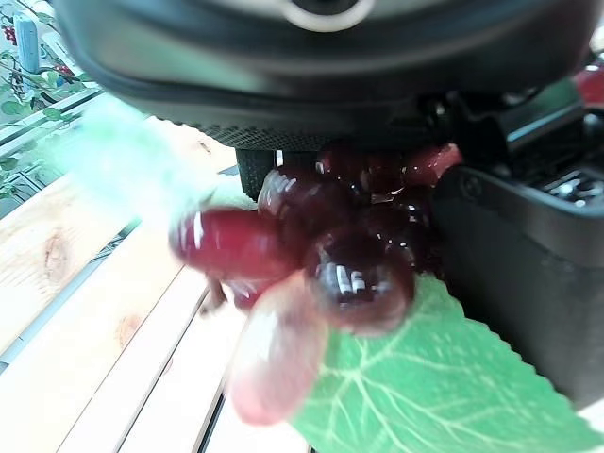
Question: I need to know which is nearer the camera, the point at (x=426, y=271) or the point at (x=21, y=212).
Answer: point at (x=426, y=271)

Question: does the camera sit more than 4 cm from the point at (x=333, y=340)
Return a boolean.
Answer: True

Question: the point at (x=260, y=124) further than 20 cm from cam
Return a boolean.
Answer: False

Question: How far does the camera sit from the point at (x=332, y=255)? I need it in cm. Digits only.
Answer: 7.2

Question: How far would I have to move to get from the point at (x=476, y=302) to the point at (x=541, y=159) in a straight line? I need it in cm. Digits only.
Answer: 3.7

Question: Guess how far the point at (x=541, y=159) is from the lens. I need it in cm. Digits only.
Answer: 6.1

Question: dist the point at (x=260, y=124) to the point at (x=332, y=255)? I need it in cm. Digits only.
Answer: 3.5

